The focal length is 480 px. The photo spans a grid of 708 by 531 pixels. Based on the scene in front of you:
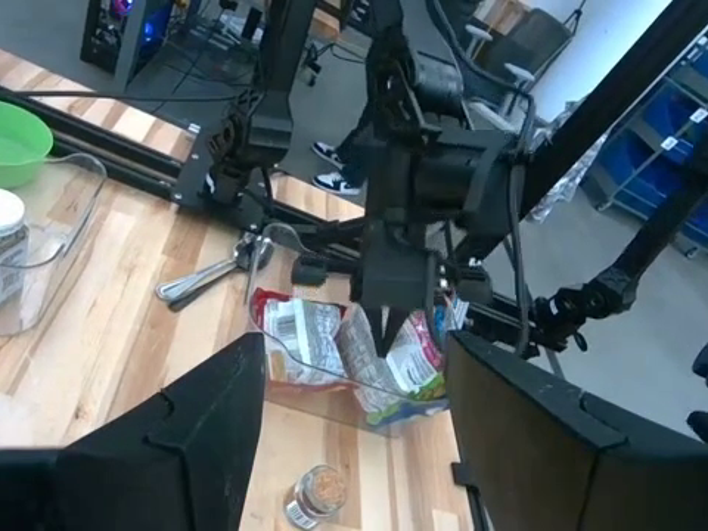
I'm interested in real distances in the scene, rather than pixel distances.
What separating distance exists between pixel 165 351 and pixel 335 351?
0.18m

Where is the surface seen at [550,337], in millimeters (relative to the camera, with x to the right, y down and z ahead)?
(338, 124, 849)

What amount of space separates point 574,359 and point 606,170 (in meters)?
2.69

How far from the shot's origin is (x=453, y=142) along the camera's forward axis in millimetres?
368

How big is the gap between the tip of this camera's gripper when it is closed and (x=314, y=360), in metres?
0.40

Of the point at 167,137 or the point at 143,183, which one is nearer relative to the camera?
the point at 143,183

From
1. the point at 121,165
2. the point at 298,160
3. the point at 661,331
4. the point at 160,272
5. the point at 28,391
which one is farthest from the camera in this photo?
the point at 661,331

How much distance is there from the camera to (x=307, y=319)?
0.53 meters

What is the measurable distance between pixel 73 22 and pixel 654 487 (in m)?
3.17

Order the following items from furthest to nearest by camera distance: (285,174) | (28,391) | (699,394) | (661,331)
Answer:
(661,331) > (699,394) > (285,174) > (28,391)

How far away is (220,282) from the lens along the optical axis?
1.904ft

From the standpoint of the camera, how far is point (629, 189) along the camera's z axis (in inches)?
176.23

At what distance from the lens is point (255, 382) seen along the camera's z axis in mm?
89

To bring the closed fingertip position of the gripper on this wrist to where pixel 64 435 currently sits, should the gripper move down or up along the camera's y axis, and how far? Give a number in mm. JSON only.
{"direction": "down", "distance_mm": 121}

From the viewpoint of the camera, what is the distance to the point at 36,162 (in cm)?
51.0

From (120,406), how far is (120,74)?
191.0 centimetres

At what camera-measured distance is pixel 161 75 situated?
2231mm

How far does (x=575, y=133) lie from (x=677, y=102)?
4557 mm

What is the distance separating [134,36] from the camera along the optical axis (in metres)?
1.78

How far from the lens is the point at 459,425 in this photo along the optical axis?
9.9 cm

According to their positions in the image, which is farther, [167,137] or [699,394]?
[699,394]

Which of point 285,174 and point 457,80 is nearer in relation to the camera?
point 457,80

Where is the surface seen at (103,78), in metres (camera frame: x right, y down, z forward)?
(-1.225, -0.915, 2.250)

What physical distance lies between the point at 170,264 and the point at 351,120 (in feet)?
9.50

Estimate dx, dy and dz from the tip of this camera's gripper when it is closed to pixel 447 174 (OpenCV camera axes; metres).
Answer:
(0.067, -0.087, 0.252)

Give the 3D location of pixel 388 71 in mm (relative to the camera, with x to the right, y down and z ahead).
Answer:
(27, -156, 388)

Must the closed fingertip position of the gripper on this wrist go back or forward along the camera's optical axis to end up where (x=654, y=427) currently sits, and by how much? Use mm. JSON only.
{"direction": "back", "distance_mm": 43}
